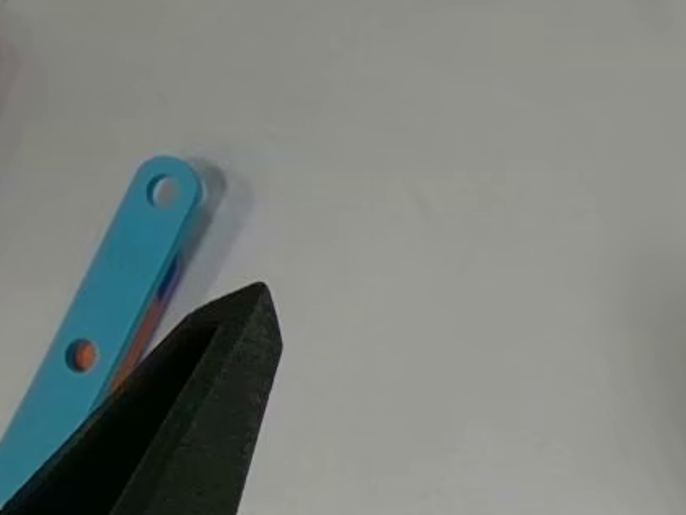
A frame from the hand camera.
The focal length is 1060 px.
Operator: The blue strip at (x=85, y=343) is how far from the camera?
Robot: 0.313m
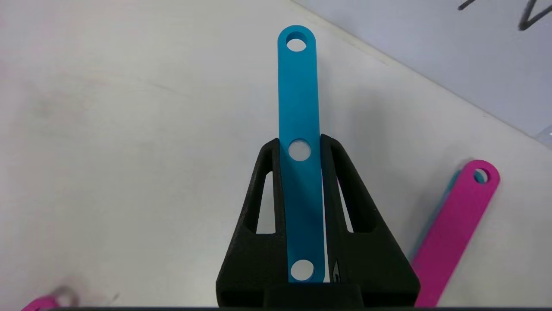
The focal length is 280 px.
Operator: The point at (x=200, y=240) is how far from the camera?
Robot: 0.170m
